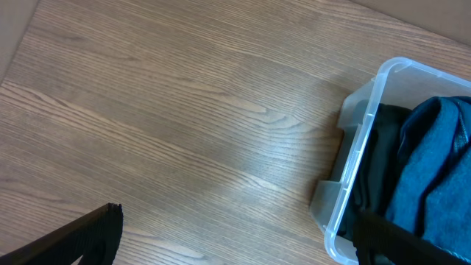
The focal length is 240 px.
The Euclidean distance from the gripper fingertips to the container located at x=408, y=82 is 371 millimeters.
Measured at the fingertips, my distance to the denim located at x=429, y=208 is 319 millimeters.
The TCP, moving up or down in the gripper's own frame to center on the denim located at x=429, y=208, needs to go 142 millimeters down.
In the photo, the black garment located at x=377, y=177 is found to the right of the gripper.
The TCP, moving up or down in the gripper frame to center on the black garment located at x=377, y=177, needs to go 122 millimeters down.
